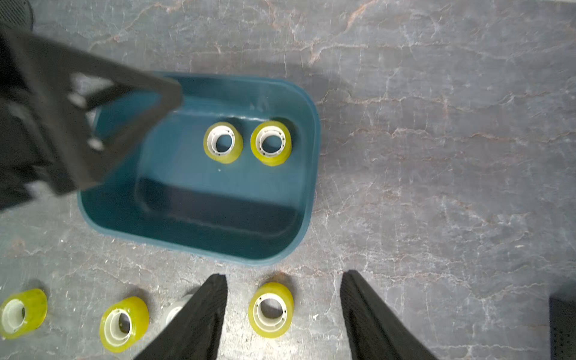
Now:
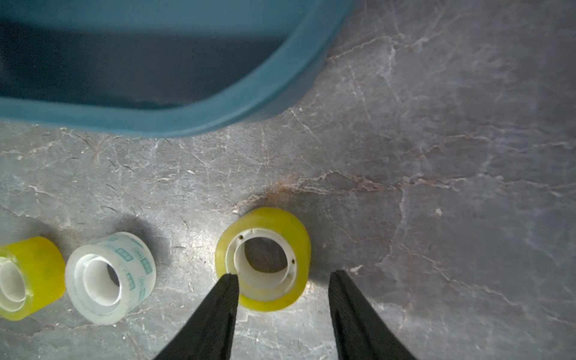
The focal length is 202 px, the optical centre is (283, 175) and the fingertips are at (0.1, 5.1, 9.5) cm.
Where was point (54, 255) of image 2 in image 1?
[146, 309]
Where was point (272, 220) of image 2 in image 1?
[276, 290]
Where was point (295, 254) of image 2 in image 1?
[286, 307]
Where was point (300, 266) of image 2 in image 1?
[288, 314]
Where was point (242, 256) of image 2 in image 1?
[260, 309]
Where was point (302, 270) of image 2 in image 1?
[289, 317]
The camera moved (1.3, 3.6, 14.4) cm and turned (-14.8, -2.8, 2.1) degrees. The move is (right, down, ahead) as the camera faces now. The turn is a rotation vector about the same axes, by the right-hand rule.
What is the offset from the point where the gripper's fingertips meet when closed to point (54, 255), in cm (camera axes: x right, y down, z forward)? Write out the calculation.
Same point in image 1: (146, 309)
Lens distortion: small
Corrected for the turn = (146, 309) rotated by (14.8, 2.8, -2.1) degrees = (179, 245)
Shift in x = 179 - 54 = 125 px
Pixels from centre = 179 - 283 = -104 px
Depth = (focal length · move right - pixels from centre · move ahead) / shift = (202 · 1.3 - (-104) · 14.4) / 125 = (262.6 - (-1497.6)) / 125 = 1760.2 / 125 = 14.1 cm
Right of the camera ≈ -16.0 cm
Down from the camera ≈ 5.3 cm
Offset = (right, down, depth) - fingertips = (-16.0, 5.3, 14.1) - (0.1, 5.1, 9.5) = (-16.1, 0.2, 4.6) cm
Would the fingertips close on that exact spot? no
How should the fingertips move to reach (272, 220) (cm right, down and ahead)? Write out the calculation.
Same point in image 1: (276, 290)
Lens distortion: small
Corrected for the turn = (276, 290) rotated by (14.8, 2.8, -2.1) degrees = (289, 229)
Shift in x = 289 - 272 = 17 px
Pixels from centre = 289 - 283 = 6 px
Depth = (focal length · move right - pixels from centre · move ahead) / shift = (202 · 1.3 - 6 · 14.4) / 17 = (262.6 - 86.4) / 17 = 176.2 / 17 = 10.4 cm
Right of the camera = (x - centre x) · depth / focal length = (272 - 283) · 10.4 / 202 = -0.6 cm
Down from the camera = (y - centre y) · depth / focal length = (220 - 175) · 10.4 / 202 = 2.3 cm
Offset = (right, down, depth) - fingertips = (-0.6, 2.3, 10.4) - (0.1, 5.1, 9.5) = (-0.7, -2.8, 0.9) cm
Would the fingertips close on that exact spot? no
